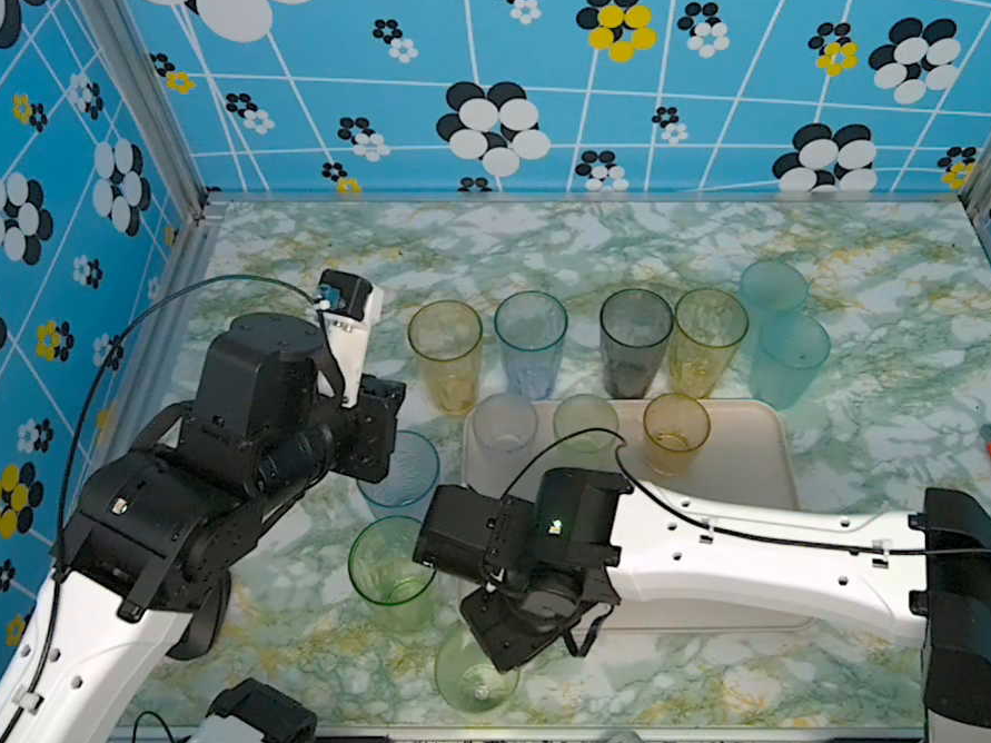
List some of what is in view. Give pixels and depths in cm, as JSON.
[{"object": "tall grey glass", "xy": [635, 327], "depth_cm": 97.8}, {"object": "tall blue glass", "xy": [531, 325], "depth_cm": 98.4}]
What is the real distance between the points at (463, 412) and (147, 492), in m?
0.575
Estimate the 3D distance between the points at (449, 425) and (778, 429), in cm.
39.4
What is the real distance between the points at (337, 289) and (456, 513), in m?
0.178
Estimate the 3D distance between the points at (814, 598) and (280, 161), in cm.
100.5
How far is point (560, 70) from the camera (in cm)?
111.6
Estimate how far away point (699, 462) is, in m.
0.938
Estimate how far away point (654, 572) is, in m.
0.493
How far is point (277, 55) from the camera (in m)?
1.089
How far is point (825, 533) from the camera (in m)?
0.472
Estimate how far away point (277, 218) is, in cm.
121.1
